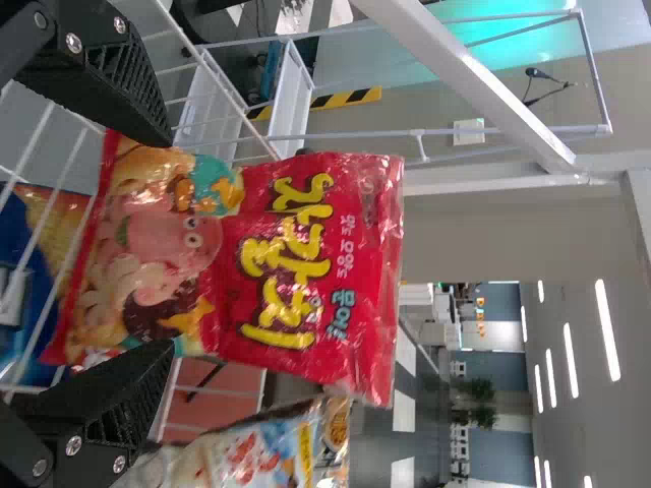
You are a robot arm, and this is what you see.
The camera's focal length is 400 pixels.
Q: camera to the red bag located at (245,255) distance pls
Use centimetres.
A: 24.2 centimetres.
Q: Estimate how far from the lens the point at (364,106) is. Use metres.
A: 1.846 metres.
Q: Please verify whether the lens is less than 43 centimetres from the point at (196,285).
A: Yes.
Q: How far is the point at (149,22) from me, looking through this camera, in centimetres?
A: 161.4 centimetres.
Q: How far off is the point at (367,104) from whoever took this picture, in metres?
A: 1.845 metres.
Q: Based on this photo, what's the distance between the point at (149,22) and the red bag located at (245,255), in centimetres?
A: 177.9 centimetres.
